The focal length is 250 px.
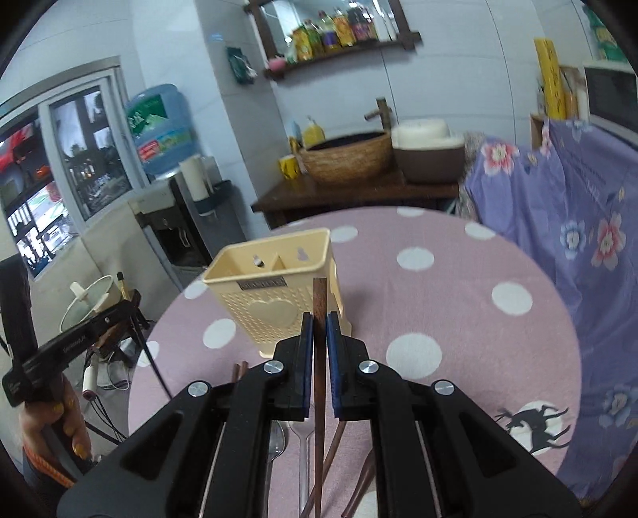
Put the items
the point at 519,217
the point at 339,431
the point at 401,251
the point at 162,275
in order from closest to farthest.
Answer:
the point at 339,431, the point at 401,251, the point at 519,217, the point at 162,275

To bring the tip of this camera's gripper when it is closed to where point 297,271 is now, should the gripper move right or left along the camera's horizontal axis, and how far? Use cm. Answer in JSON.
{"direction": "left", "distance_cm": 2.1}

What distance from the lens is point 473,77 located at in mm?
701

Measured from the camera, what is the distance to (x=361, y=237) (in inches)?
21.09

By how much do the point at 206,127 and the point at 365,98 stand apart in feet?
2.408

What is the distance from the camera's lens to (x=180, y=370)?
13.31 inches

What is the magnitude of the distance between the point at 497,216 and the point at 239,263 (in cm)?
68.4

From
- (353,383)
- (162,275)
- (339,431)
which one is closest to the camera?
(353,383)

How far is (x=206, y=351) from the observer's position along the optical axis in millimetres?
365

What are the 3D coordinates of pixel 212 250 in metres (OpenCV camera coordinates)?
(-0.467, -0.030, 0.998)

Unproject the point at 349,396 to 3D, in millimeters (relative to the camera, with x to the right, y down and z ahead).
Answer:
(9, 43, 66)

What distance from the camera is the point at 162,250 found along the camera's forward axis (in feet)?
3.438

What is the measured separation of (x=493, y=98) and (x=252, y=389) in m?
1.284

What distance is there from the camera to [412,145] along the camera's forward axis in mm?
607

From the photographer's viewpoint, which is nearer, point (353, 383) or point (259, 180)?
point (353, 383)

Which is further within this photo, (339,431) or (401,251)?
(401,251)

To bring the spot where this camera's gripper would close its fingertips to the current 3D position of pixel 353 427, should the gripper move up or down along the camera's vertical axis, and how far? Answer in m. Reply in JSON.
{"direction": "down", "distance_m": 0.149}

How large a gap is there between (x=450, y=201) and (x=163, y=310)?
134.7cm

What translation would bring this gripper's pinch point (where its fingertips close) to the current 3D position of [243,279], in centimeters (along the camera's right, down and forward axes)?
(-7.7, -1.4, 10.7)

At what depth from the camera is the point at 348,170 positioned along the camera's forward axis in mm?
797

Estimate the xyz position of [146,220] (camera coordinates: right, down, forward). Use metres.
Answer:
(-0.825, -0.177, 0.946)

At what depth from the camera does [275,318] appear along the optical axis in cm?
26.8

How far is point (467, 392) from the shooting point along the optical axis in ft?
0.677

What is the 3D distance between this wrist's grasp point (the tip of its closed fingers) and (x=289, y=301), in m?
0.122

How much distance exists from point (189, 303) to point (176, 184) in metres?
0.544

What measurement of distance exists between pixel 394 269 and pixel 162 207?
35.92 inches

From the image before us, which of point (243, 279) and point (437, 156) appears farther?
point (437, 156)
